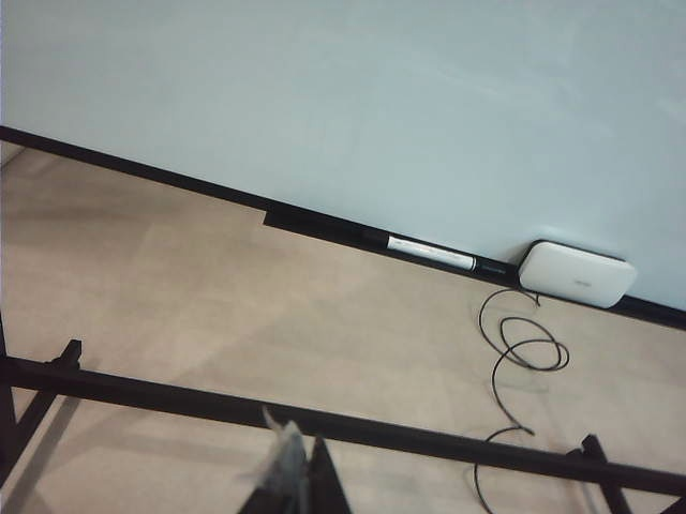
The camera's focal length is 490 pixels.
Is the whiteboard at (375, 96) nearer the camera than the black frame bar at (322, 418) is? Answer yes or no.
yes
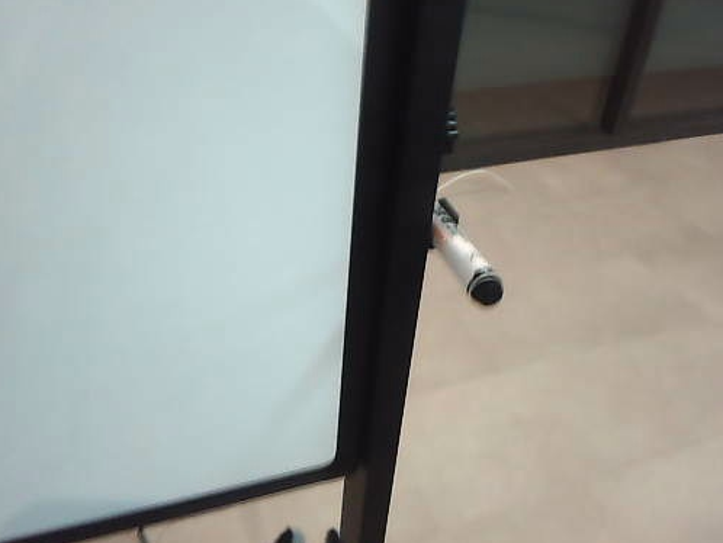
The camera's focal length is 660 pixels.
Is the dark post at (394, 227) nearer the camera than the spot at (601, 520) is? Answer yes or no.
yes
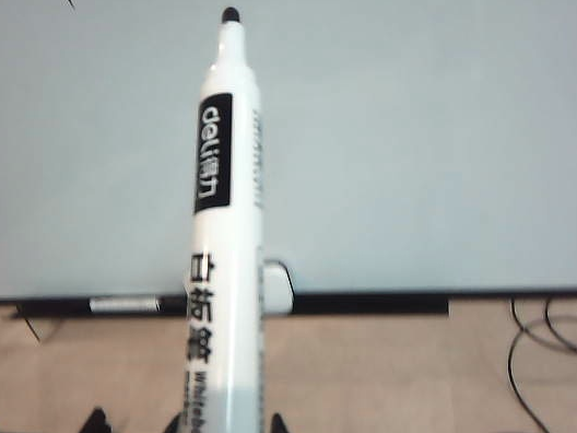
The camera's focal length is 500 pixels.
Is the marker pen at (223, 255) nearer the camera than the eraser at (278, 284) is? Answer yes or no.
yes
